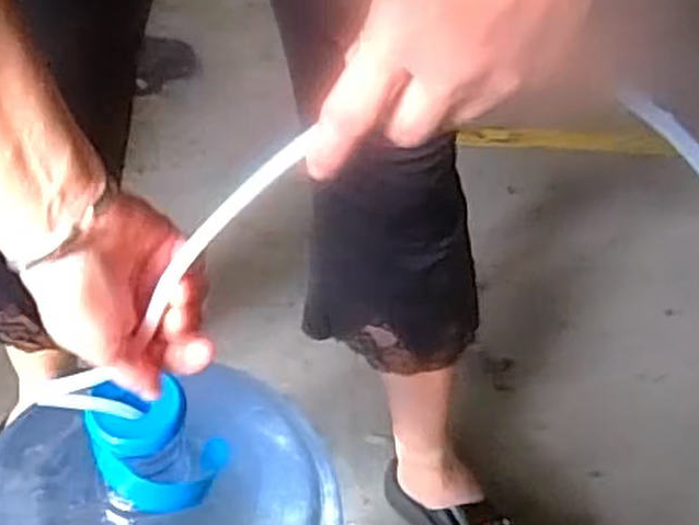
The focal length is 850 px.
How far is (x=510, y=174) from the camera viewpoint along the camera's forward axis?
4.390ft

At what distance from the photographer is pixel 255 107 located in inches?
55.41

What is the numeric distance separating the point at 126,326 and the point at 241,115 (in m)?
1.018

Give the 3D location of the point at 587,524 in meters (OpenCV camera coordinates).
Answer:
(0.283, 0.311, 1.018)

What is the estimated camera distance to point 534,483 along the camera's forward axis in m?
1.035

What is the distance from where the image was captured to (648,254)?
4.025ft

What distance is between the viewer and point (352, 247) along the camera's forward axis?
0.763 m

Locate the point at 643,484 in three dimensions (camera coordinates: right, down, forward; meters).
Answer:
(0.362, 0.274, 1.056)

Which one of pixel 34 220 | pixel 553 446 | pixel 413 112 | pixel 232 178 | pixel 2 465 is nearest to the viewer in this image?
pixel 413 112

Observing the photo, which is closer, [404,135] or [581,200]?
[404,135]

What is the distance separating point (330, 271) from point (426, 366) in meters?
0.129

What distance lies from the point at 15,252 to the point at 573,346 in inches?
35.65

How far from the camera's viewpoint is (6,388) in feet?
3.412

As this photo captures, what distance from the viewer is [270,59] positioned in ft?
4.704

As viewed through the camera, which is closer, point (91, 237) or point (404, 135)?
point (404, 135)

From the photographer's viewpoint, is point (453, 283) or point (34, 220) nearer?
point (34, 220)

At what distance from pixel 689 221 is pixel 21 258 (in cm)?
103.3

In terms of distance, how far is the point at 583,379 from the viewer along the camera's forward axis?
1126 millimetres

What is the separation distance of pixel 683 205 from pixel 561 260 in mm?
185

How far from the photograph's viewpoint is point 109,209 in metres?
0.413

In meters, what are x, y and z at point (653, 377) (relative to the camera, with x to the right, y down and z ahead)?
(0.405, 0.153, 1.142)

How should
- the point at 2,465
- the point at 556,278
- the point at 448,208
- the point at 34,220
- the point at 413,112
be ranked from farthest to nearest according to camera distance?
the point at 556,278 > the point at 448,208 > the point at 2,465 > the point at 34,220 > the point at 413,112

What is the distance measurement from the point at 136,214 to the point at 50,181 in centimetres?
5.1
